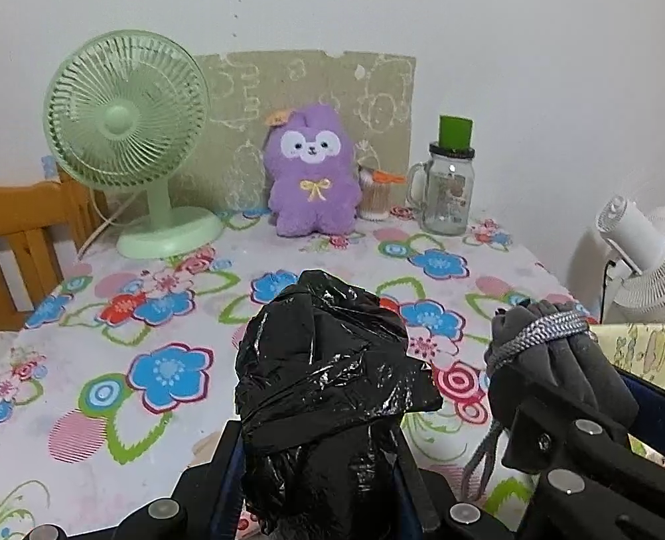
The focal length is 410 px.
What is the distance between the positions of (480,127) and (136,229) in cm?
62.0

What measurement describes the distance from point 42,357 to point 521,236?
2.814ft

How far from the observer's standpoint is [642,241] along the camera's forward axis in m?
0.631

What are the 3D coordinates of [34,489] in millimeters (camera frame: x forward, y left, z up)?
(209, 221, -154)

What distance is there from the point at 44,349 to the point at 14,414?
0.317 ft

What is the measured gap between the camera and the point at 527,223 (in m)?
0.792

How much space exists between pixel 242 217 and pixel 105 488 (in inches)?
20.03

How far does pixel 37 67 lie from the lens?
0.522m

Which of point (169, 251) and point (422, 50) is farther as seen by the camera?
point (422, 50)

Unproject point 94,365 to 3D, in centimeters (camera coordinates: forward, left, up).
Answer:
(33.6, 22.8, -8.6)

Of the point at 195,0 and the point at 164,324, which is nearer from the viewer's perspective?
the point at 164,324

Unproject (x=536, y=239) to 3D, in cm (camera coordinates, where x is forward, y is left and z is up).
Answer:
(81.1, -44.2, 7.9)

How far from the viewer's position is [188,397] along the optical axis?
0.311 metres

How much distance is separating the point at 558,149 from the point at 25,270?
3.636 feet

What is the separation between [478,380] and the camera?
1.107 ft

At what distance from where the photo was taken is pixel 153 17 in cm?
53.5

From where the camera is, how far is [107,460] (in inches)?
9.69

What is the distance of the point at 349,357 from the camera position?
10.0cm

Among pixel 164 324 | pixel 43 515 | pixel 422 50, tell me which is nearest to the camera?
pixel 43 515

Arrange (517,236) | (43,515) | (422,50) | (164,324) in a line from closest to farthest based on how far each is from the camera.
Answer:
1. (43,515)
2. (164,324)
3. (422,50)
4. (517,236)

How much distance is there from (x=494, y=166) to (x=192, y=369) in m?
0.653

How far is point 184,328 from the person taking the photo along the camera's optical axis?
1.305 ft

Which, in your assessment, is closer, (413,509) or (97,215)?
(413,509)
